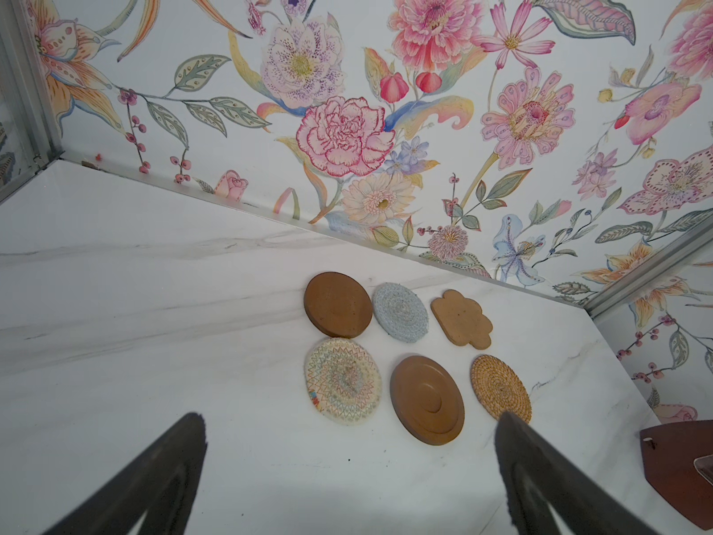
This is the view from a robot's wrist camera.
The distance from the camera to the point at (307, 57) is 16.3 inches.
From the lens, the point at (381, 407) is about 15.2 inches away.
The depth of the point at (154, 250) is 15.8 inches.
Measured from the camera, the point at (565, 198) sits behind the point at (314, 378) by 9.0 inches.
